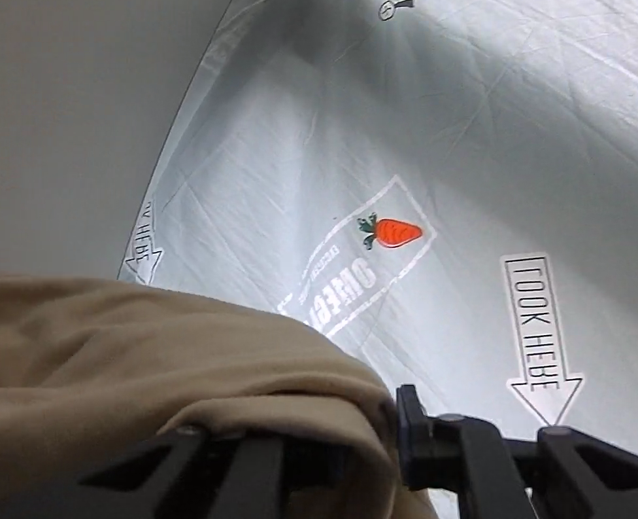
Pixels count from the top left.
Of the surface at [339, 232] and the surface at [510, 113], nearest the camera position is the surface at [510, 113].
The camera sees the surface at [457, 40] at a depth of 492 millimetres.
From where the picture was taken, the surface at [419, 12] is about 518 millimetres away.
